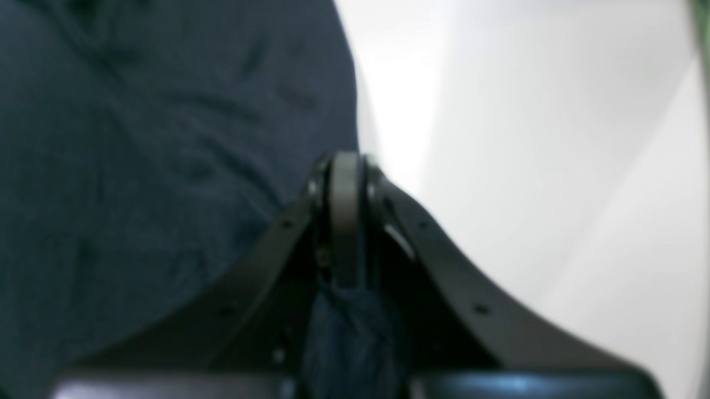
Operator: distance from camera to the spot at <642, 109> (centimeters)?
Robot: Roughly 17.0 centimeters.
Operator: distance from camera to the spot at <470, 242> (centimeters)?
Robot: Roughly 15.1 centimeters.
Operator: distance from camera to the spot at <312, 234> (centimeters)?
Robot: Roughly 9.2 centimeters.
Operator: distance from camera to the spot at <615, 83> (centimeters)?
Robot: Roughly 17.3 centimeters.
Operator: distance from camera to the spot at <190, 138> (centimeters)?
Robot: Roughly 15.8 centimeters.
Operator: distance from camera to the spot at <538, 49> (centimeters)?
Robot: Roughly 17.5 centimeters.
